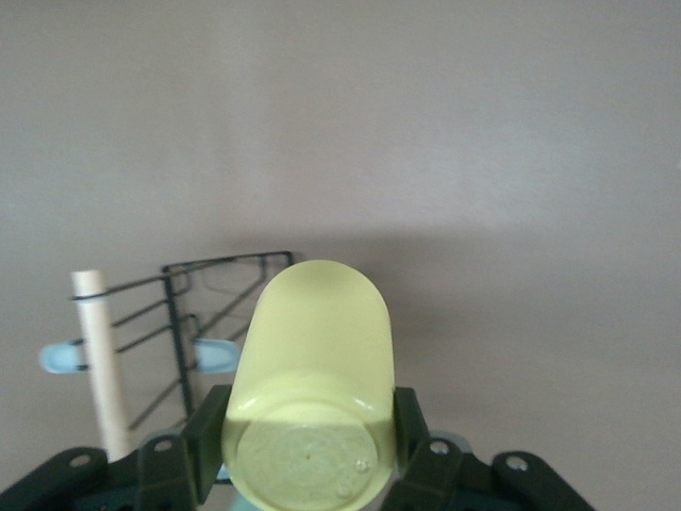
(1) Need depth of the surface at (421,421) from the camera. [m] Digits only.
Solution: 0.129
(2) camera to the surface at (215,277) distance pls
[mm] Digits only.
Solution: 399
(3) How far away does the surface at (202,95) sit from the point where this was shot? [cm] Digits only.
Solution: 38.0
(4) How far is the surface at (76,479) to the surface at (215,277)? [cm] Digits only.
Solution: 30.8
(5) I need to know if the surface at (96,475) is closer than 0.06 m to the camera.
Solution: no
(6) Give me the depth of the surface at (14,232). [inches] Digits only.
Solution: 17.1
